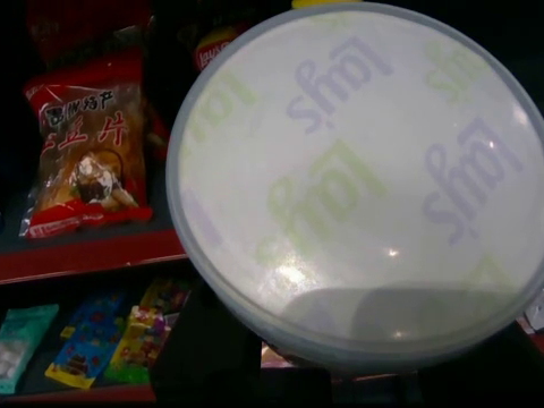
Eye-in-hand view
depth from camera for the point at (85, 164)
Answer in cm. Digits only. 51.2
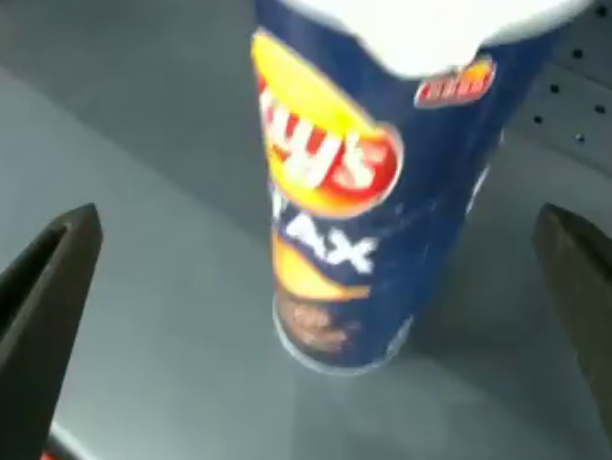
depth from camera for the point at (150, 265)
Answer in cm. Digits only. 29.8
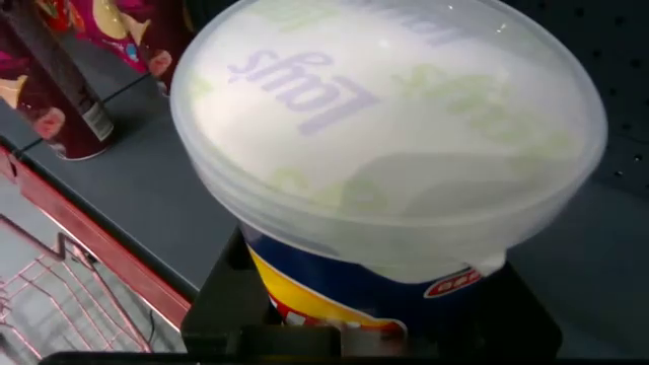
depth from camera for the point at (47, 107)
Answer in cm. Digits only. 29.8
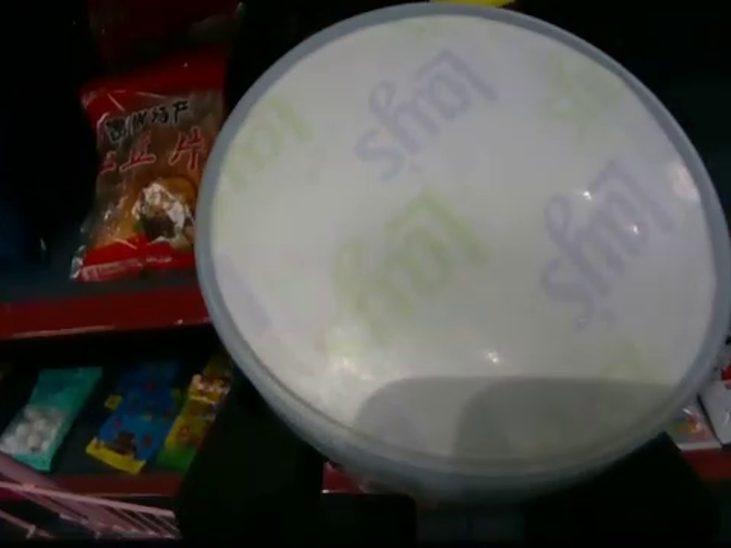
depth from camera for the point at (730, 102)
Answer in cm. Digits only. 55.8
